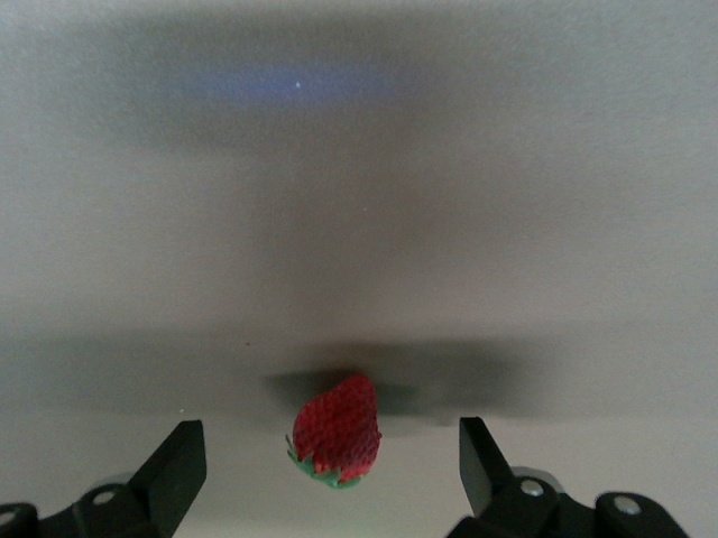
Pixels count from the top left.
tool tip to the strawberry located at [334, 436]: 1.6 centimetres
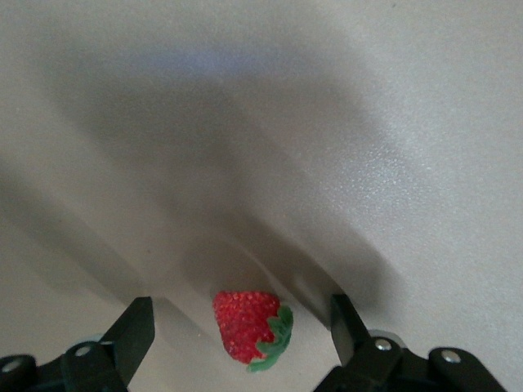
tool tip to the strawberry located at [255, 324]: 3.8 centimetres
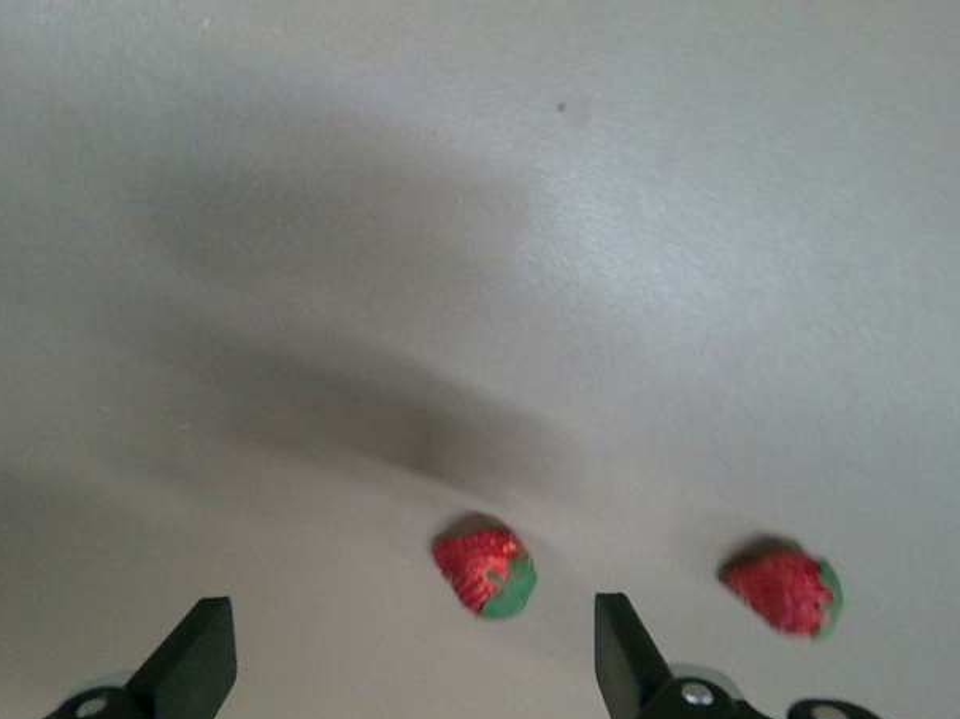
tool tip to the strawberry located at [489, 570]: 6.1 centimetres
